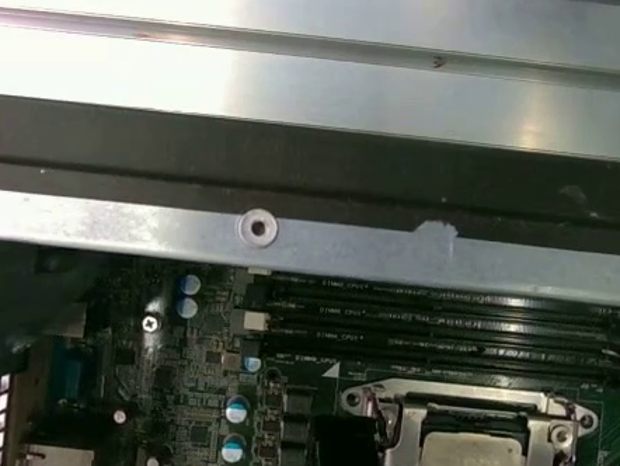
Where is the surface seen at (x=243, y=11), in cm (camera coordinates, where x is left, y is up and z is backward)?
(3.0, 9.9, -24.6)

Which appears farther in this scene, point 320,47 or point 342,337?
point 320,47

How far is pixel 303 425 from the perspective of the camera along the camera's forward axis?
0.705 ft

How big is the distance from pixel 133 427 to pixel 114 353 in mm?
30

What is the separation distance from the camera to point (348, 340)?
0.220 metres

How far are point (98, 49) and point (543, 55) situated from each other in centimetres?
20.0

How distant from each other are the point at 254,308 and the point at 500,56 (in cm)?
15.7

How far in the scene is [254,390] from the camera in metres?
0.219

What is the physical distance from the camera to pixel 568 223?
72 millimetres

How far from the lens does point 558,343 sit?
22.1cm

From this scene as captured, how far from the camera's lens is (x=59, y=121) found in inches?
2.76

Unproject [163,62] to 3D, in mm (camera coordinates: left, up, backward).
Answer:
(65, 76, -246)

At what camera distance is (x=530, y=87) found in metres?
0.252

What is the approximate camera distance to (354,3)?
248 millimetres

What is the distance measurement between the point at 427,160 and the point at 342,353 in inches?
6.24

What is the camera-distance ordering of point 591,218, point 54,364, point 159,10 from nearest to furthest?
point 591,218, point 54,364, point 159,10

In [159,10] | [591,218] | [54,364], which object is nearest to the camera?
[591,218]

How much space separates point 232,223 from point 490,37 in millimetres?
219

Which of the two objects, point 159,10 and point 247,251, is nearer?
point 247,251

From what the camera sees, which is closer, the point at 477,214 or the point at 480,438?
the point at 477,214

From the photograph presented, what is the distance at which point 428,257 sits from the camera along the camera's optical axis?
0.072m

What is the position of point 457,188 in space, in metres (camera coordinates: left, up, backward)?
(-0.019, 0.006, -0.071)

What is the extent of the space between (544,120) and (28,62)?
0.231m
